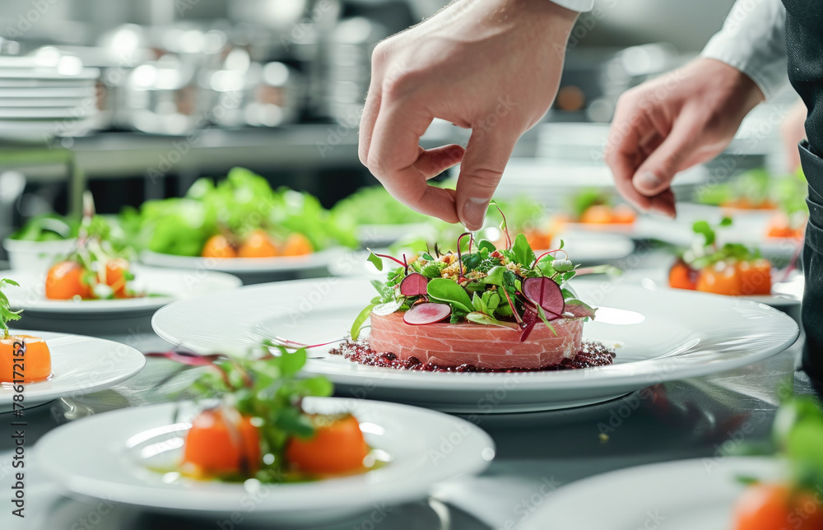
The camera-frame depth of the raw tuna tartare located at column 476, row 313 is 565 mm.
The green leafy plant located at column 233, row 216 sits 947 mm from the camera.
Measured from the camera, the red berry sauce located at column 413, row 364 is 564 mm away.
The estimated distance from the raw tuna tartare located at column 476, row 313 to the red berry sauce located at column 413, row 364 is 36 mm.
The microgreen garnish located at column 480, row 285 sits 579 mm from the camera.
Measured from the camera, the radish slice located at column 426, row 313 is 569 mm away.
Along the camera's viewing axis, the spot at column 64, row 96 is 1042 mm out.
